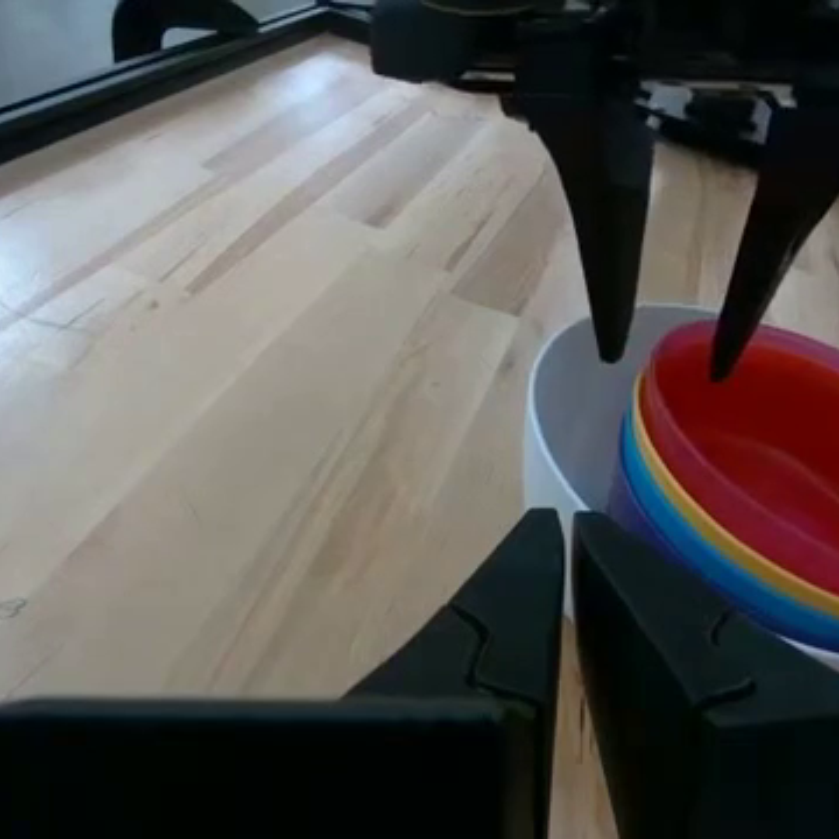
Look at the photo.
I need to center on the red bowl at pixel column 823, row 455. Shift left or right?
Right
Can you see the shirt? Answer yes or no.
No
